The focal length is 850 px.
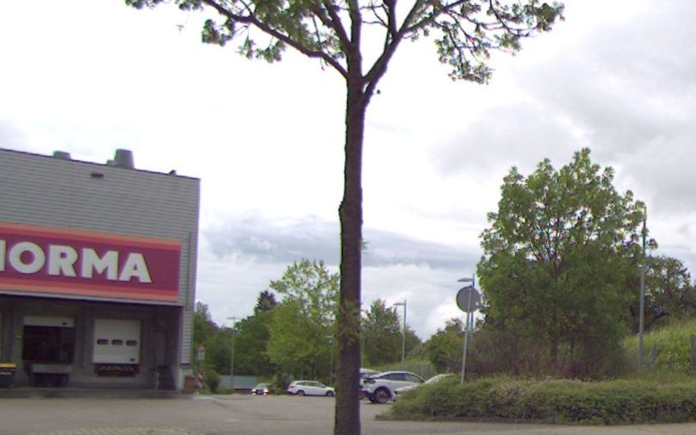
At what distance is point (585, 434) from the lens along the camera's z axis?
12484 millimetres

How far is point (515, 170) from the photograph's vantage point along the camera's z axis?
73.5 feet

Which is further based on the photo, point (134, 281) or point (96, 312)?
point (96, 312)

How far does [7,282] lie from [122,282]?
18.9 feet

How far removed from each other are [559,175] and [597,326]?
4.14m

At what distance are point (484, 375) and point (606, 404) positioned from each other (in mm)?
3356

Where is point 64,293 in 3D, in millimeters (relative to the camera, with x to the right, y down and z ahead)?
(-16960, 4661, 56349)

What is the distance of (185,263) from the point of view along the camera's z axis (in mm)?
54010

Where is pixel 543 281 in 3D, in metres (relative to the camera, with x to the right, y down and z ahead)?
(5.00, 1.50, 21.27)

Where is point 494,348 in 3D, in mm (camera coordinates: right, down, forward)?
(3809, 3239, 21775)

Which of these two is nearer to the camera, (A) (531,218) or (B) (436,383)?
(B) (436,383)

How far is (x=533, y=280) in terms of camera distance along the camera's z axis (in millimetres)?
21386

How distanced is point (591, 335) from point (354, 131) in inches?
574

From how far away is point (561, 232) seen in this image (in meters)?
21.4

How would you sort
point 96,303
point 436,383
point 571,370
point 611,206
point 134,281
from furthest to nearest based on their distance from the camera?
point 96,303, point 134,281, point 611,206, point 436,383, point 571,370

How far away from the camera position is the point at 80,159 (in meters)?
52.6

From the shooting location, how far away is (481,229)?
22954mm

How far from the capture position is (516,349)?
2214 centimetres

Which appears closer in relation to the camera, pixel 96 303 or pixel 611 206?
pixel 611 206

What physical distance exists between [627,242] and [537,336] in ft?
11.5

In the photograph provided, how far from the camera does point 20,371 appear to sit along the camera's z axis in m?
54.8

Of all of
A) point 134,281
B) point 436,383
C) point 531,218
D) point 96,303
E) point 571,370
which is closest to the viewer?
point 571,370

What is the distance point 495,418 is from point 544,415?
126 centimetres
